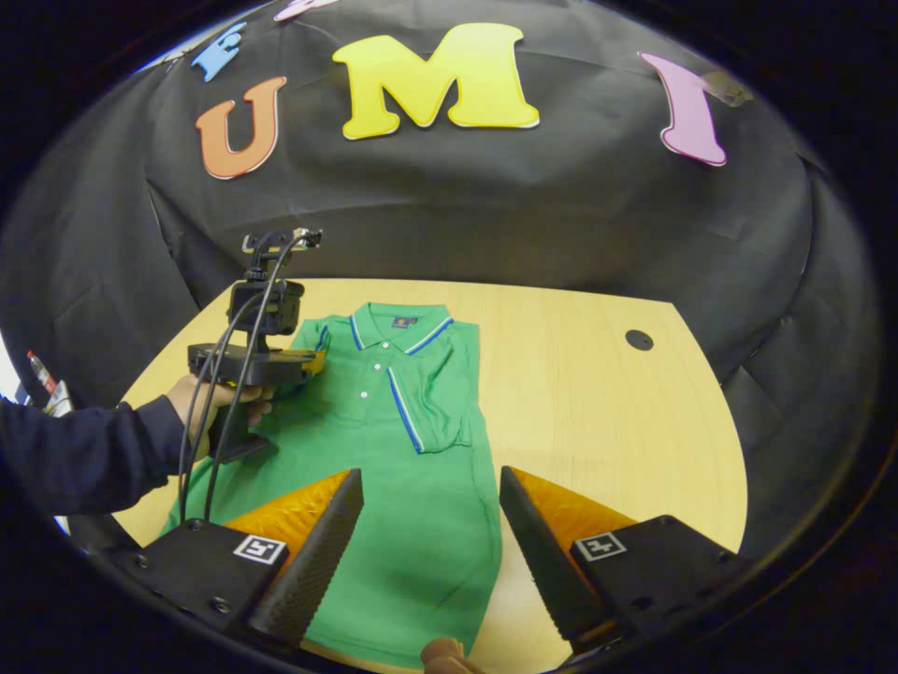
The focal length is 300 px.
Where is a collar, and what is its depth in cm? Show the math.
Pixel: (373, 330)
Opposite edges: (350, 327), (442, 330)
Size in pixels = sqrt((442 - 350)^2 + (330 - 327)^2) = 92 px
Physical size: about 15.9 cm
Depth = focal length * physical size / size in pixels = 300 * 15.9 / 92 = 51.8 cm
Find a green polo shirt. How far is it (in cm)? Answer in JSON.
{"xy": [382, 417], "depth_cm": 36.4}
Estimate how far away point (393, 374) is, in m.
0.418
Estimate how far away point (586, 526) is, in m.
0.080
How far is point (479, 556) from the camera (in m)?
0.219
